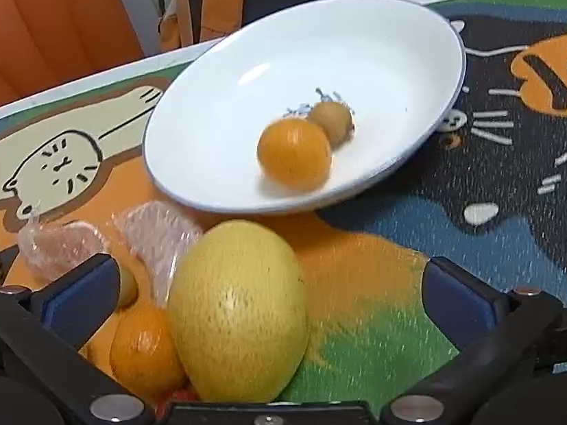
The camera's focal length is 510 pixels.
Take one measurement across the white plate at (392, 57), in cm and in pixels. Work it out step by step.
True size: about 19.7 cm
Opposite edges: (150, 174), (461, 41)
Size in pixels = sqrt((461 - 150)^2 + (174 - 41)^2) = 338 px
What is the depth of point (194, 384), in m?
0.189
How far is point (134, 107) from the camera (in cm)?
45.0
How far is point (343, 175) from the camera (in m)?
0.282
